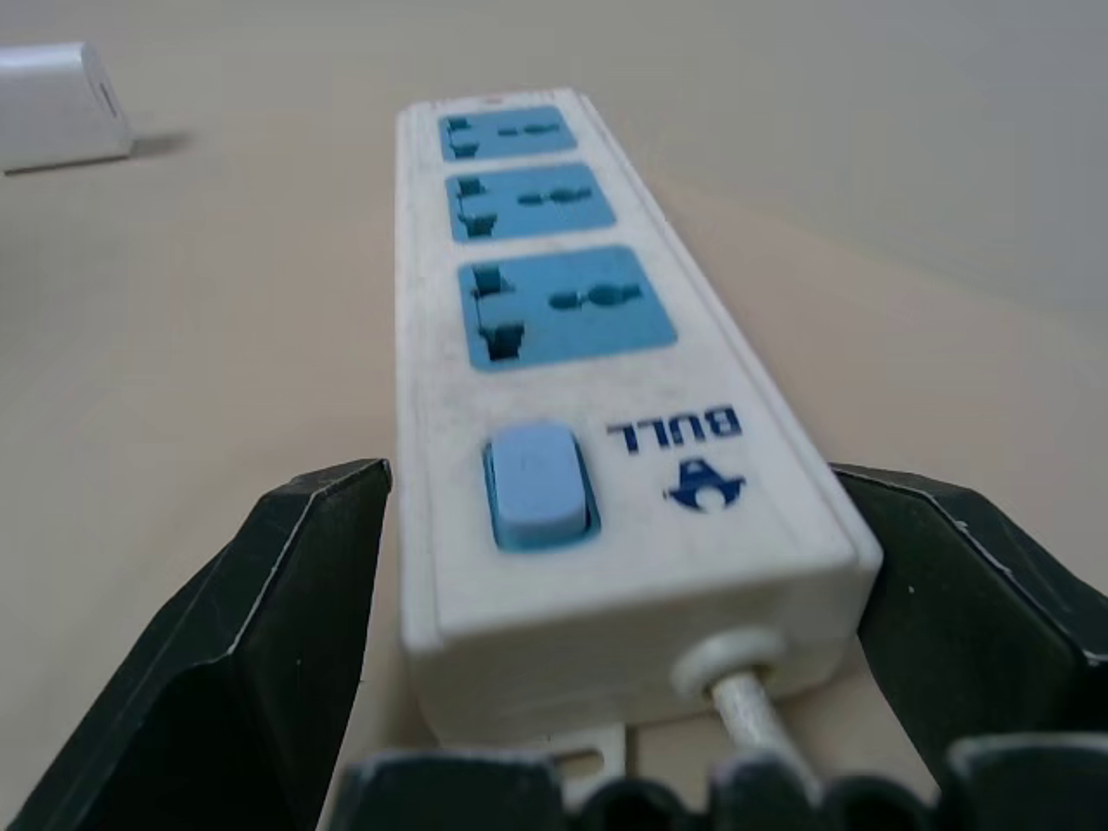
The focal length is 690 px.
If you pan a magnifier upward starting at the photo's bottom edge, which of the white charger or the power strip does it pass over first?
the power strip
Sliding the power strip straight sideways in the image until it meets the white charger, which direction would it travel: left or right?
left
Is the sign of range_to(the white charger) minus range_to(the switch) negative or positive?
positive
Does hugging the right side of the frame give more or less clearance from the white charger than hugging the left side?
more
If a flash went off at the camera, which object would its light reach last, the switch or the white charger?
the white charger
